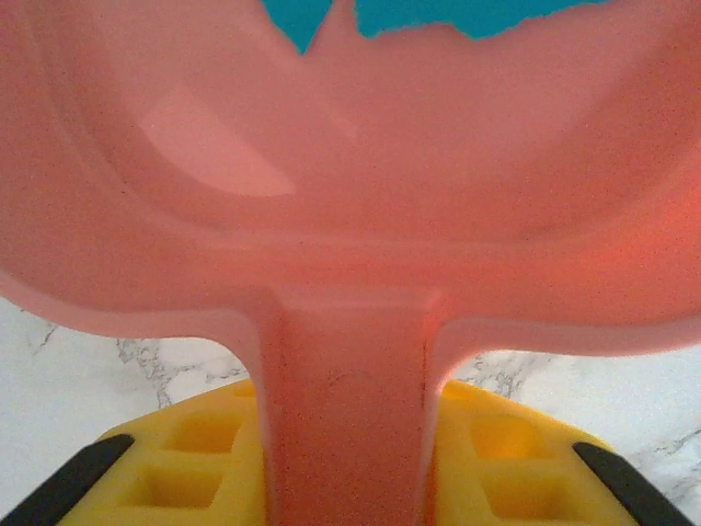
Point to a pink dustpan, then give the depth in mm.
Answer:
[351,164], 92 mm

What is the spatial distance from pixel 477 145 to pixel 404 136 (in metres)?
0.015

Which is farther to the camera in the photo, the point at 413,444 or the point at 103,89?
the point at 103,89

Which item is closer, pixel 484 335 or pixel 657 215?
pixel 484 335

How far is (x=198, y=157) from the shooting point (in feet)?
0.309

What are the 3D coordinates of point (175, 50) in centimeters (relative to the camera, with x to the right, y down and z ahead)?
(-3.5, -4.3, 8.7)

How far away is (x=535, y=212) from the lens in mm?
90

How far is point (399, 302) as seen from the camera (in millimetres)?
64

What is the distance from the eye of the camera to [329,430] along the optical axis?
0.065m

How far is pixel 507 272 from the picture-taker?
8.1cm

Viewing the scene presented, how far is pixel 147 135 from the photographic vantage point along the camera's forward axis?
9.3 cm

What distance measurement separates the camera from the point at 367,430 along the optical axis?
6.4cm

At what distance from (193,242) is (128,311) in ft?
0.100

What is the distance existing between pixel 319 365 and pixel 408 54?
6.2 cm

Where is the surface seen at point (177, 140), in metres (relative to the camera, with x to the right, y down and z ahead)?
(-0.037, -0.026, 0.093)

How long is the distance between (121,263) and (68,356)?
0.072 metres

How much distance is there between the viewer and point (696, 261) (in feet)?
0.222

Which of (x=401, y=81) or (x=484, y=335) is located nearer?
(x=484, y=335)
